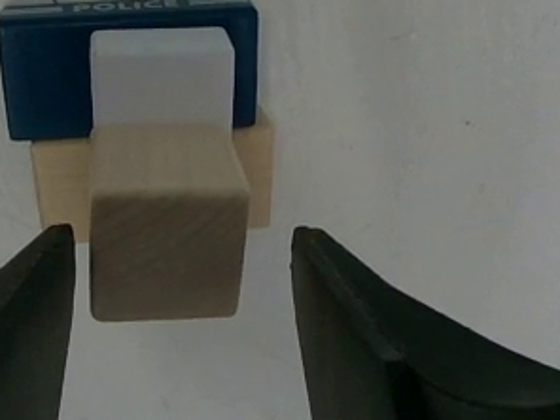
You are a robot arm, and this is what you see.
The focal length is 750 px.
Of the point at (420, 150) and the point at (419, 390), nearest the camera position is the point at (419, 390).
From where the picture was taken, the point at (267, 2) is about 178 millimeters away.
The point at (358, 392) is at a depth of 96 millimeters.
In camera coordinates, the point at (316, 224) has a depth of 216 millimeters.
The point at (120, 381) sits 232 millimeters from the camera.
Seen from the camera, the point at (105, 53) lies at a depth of 150 millimeters.
